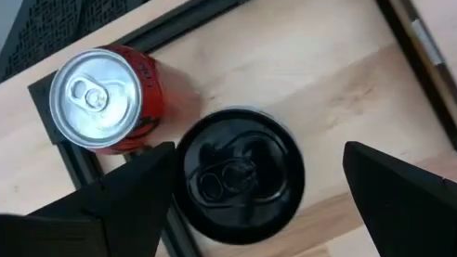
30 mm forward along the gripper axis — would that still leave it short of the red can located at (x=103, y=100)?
Yes.
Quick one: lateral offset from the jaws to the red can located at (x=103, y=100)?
8.8 cm left.
